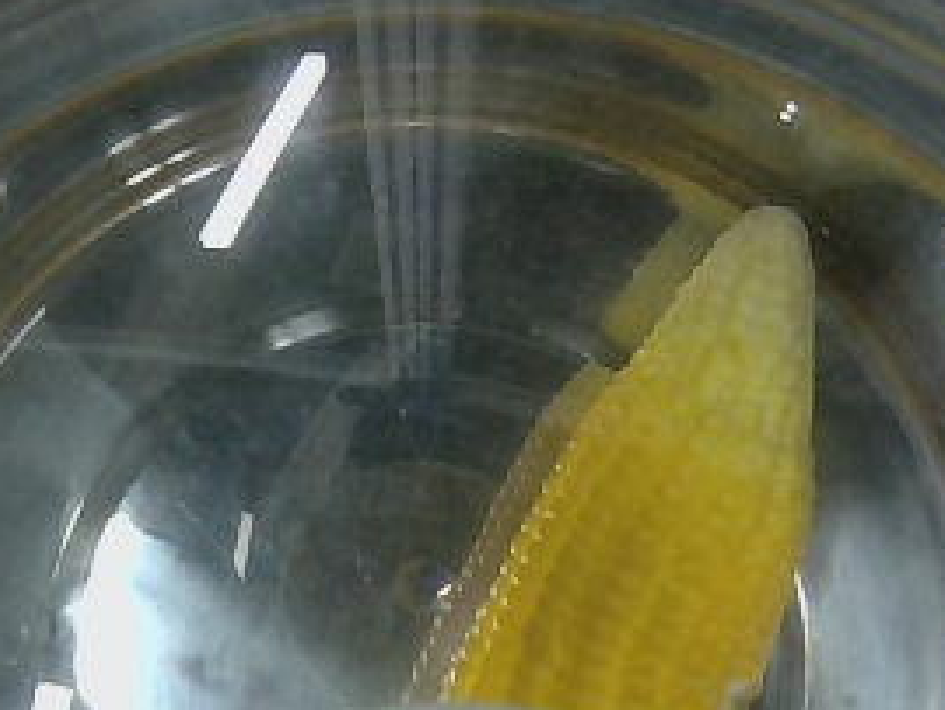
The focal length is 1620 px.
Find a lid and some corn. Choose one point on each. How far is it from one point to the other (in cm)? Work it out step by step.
Lid: at (26, 456), depth ≈ 24.4 cm
Corn: at (642, 543), depth ≈ 23.5 cm
Offset in the image plane ≈ 9.2 cm
Depth offset = 24.4 - 23.5 = 0.9 cm
Total distance = √(offset in the image plane² + depth offset²) = √(9.2² + 0.9²) = 9.2 cm
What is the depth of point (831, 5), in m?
0.187
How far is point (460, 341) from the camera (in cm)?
25.1
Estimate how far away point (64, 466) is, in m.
0.248
